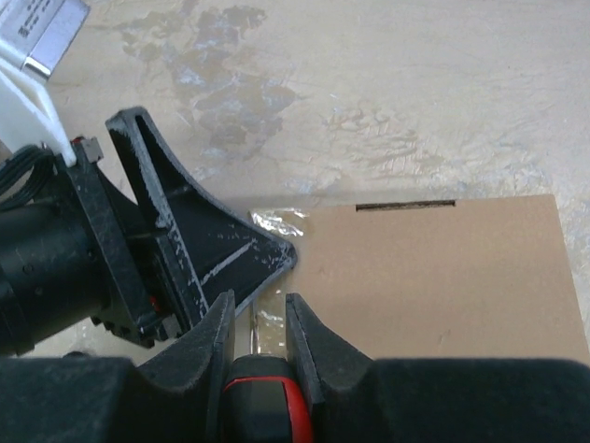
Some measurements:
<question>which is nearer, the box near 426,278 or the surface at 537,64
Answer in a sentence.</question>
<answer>That would be the box near 426,278.</answer>
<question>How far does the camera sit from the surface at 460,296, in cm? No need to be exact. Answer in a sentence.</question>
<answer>Its depth is about 23cm.</answer>
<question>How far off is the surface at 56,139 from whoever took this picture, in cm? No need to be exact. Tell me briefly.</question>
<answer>Roughly 15cm.</answer>
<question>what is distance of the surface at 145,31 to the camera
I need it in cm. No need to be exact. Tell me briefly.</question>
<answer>35cm from the camera.</answer>
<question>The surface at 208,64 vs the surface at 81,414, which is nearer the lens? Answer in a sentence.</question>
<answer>The nearer one is the surface at 81,414.</answer>
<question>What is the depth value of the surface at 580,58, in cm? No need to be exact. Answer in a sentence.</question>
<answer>I'd say 35cm.</answer>
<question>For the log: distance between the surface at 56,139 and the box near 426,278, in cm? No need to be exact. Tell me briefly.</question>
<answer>Looks like 20cm.</answer>
